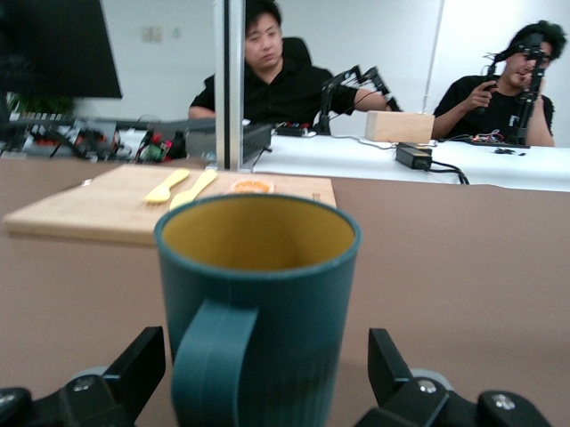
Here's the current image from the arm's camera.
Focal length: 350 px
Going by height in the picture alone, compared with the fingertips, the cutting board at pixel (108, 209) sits higher.
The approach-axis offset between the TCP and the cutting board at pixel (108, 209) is 208 mm.
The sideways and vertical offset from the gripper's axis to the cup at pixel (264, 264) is 2 mm left and 36 mm up.
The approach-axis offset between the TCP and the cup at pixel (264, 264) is 18 mm.
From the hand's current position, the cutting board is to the left.
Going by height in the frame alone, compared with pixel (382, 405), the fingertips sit higher.
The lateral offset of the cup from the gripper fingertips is 2 mm left.
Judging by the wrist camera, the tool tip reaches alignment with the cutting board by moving up.
